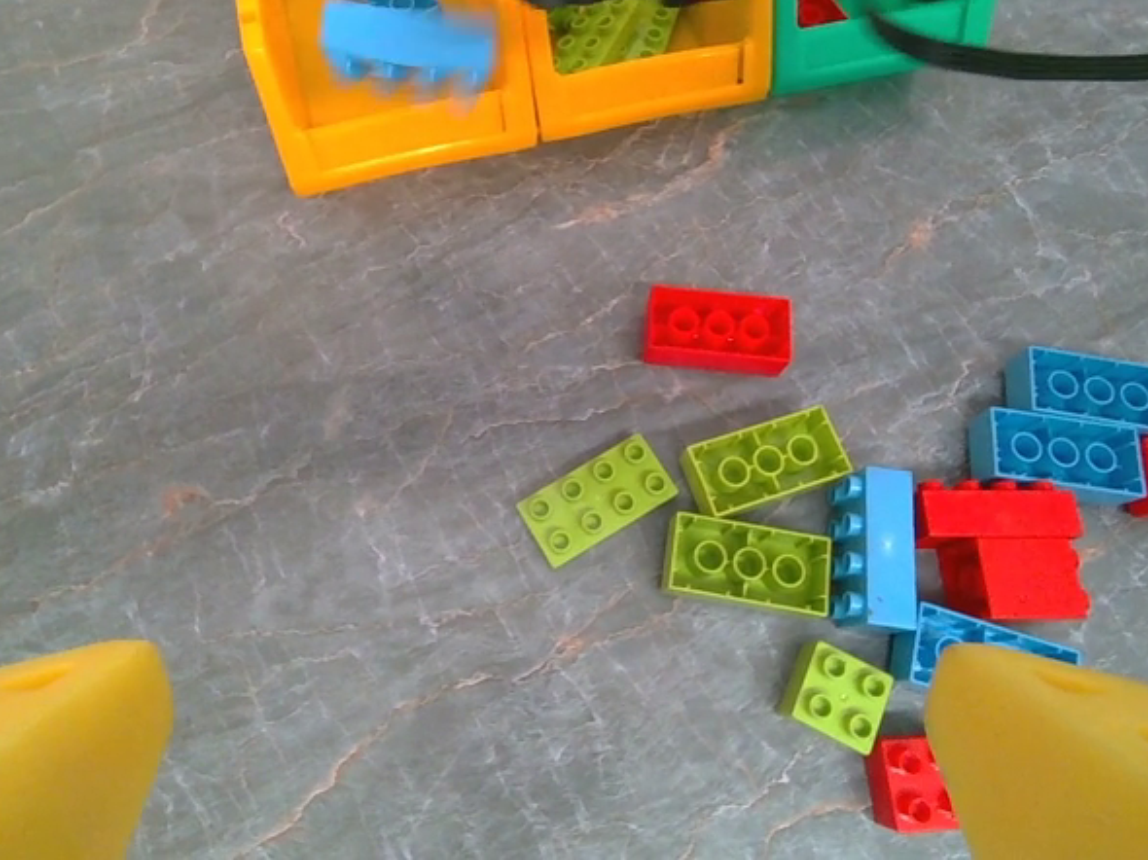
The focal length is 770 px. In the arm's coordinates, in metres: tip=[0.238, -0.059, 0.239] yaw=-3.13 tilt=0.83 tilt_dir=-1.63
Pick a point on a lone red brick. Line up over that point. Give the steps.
Lone red brick: at (718, 329)
Going straight down, the gripper lands at: (515, 691)
Offset right in the image: about 0.093 m
Offset up in the image: about 0.155 m
Image right, in the arm's axes = (cos(yaw), sin(yaw)) = (cos(-3.13), sin(-3.13)) = (-1.000, -0.012)
Image up, in the arm's axes = (-sin(yaw), cos(yaw)) = (0.012, -1.000)
Move = offset right * image right + offset up * image up = 0.093 * (-1.000, -0.012) + 0.155 * (0.012, -1.000) = (-0.091, -0.156) m
Goal = tip + move = (0.238, -0.059) + (-0.091, -0.156) = (0.147, -0.215) m
Length of the move = sqrt((-0.091)^2 + (-0.156)^2) = 0.181 m
Already lined up (within 0.02 m)? 0.181 >= 0.02, so no
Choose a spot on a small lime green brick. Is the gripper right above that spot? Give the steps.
Small lime green brick: at (839, 695)
Going straight down, the gripper lands at: (515, 691)
Offset right in the image: about 0.125 m
Offset up in the image: about -0.002 m
Image right, in the arm's axes = (cos(yaw), sin(yaw)) = (cos(-3.13), sin(-3.13)) = (-1.000, -0.012)
Image up, in the arm's axes = (-sin(yaw), cos(yaw)) = (0.012, -1.000)
Move = offset right * image right + offset up * image up = 0.125 * (-1.000, -0.012) + (-0.002) * (0.012, -1.000) = (-0.125, 0.001) m
Goal = tip + move = (0.238, -0.059) + (-0.125, 0.001) = (0.113, -0.058) m
Length of the move = sqrt((-0.125)^2 + 0.001^2) = 0.125 m
Lined up (within 0.02 m)? 0.125 >= 0.02, so no
